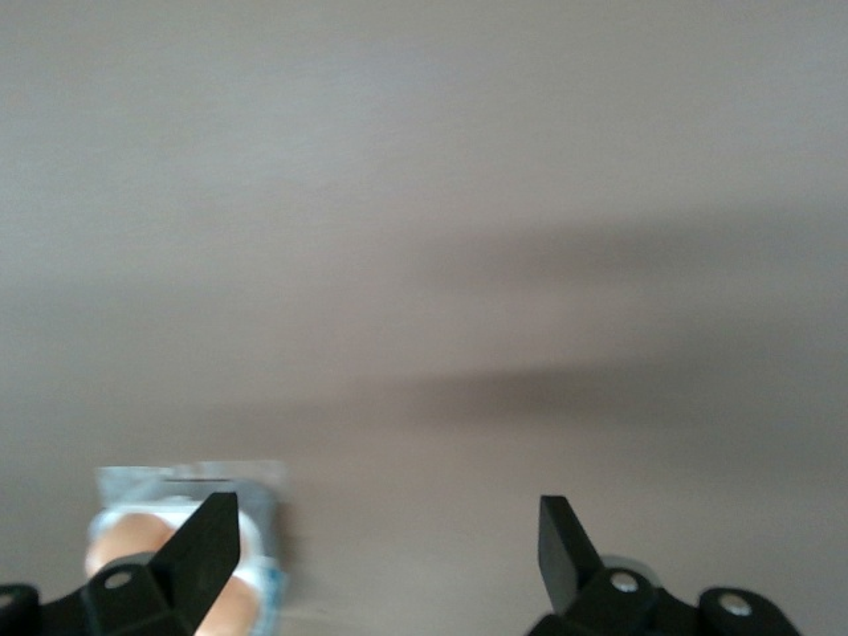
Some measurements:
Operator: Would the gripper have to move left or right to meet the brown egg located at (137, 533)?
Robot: left
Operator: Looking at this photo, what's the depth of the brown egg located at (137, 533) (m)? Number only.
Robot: 0.299
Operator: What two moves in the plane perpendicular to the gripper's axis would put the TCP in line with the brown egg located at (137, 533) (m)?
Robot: left by 0.159, down by 0.081
